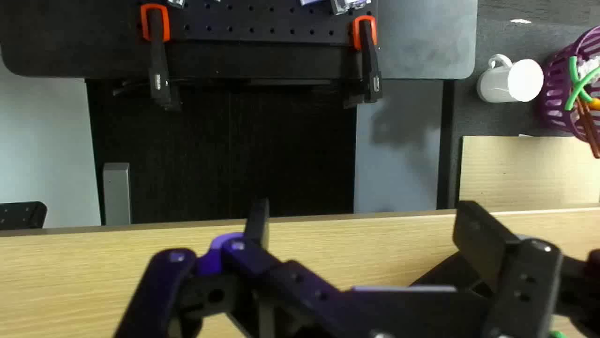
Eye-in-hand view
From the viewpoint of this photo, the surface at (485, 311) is 80 mm away.
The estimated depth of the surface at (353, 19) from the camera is 495 mm.
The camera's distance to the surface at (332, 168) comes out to 1277 mm.
